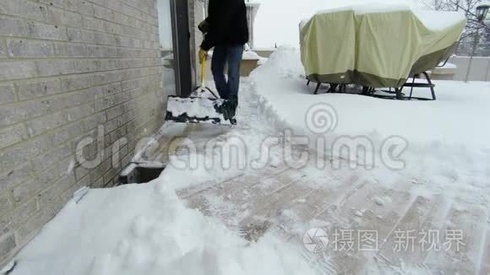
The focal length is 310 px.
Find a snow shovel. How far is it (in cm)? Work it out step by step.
Position in the image: (198, 106)
Edge pixels: (166, 107), (226, 105)
Span in pixels = √((226 - 166)² + (107 - 105)²) = 60 px
True span ≈ 59.1 cm
Distance from the camera = focal length · true span / span in pixels = 310 · 59.1 / 60 = 305.4 cm
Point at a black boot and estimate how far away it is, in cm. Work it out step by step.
Position in the image: (231, 109)
Edge pixels: (230, 121), (232, 94)
Span in pixels = √((232 - 230)² + (121 - 94)²) = 27 px
True span ≈ 27.3 cm
Distance from the camera = focal length · true span / span in pixels = 310 · 27.3 / 27 = 313.4 cm
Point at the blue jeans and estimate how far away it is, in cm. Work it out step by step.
Position in the image: (233, 68)
Edge pixels: (225, 99), (227, 45)
Span in pixels = √((227 - 225)² + (99 - 45)²) = 54 px
True span ≈ 56.3 cm
Distance from the camera = focal length · true span / span in pixels = 310 · 56.3 / 54 = 323.2 cm
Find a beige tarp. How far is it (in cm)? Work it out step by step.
Position in the image: (376, 45)
Edge pixels: (302, 52), (459, 37)
Span in pixels = √((459 - 302)² + (52 - 37)²) = 158 px
True span ≈ 196.2 cm
Distance from the camera = focal length · true span / span in pixels = 310 · 196.2 / 158 = 384.9 cm
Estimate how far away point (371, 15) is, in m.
3.742
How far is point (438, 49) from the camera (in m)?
3.876
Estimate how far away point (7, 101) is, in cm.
143.0
